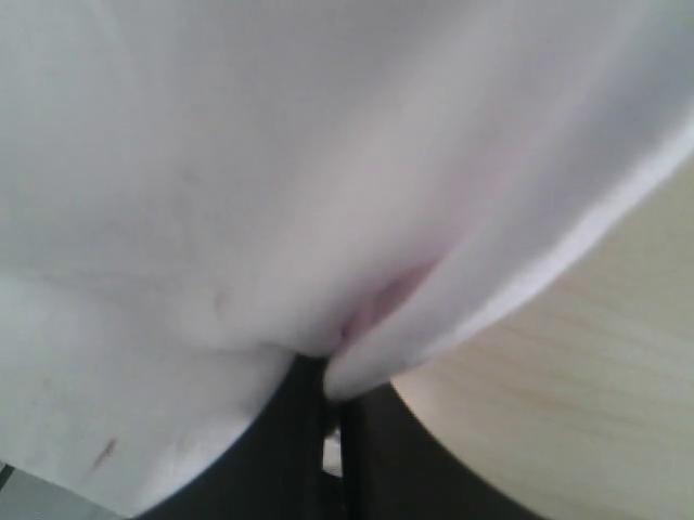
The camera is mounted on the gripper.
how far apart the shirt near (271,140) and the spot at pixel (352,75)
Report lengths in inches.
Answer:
The straight-line distance between the shirt near (271,140) and the spot at pixel (352,75) is 0.7 inches.
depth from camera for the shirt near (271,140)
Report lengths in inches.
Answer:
The shirt near (271,140) lies at roughly 3.5 inches from the camera.
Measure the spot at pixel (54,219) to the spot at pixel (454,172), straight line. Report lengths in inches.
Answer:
The vector from the spot at pixel (54,219) to the spot at pixel (454,172) has a length of 3.0 inches.
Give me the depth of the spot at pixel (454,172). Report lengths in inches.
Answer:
Looking through the camera, the spot at pixel (454,172) is about 3.5 inches away.
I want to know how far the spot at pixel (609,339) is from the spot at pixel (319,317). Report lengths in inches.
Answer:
Measured in 3D, the distance from the spot at pixel (609,339) to the spot at pixel (319,317) is 2.2 inches.
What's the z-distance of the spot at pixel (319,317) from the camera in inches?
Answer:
Relative to the camera, the spot at pixel (319,317) sits at a depth of 4.3 inches.
